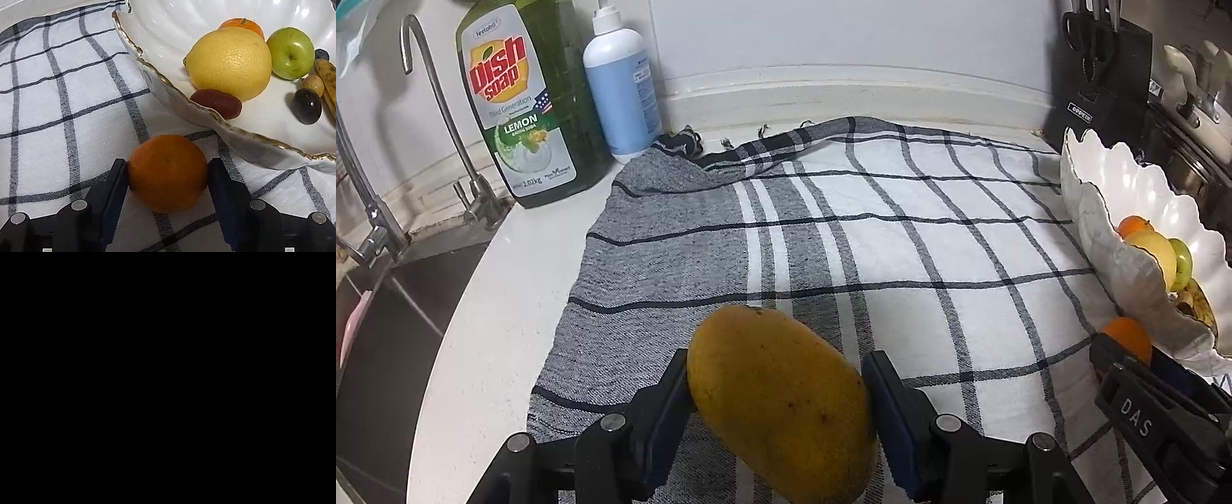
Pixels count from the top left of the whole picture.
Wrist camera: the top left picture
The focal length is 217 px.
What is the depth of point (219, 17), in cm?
25.1
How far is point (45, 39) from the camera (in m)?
0.249
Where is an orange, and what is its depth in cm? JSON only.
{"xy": [168, 172], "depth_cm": 10.2}
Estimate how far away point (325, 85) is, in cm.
15.9
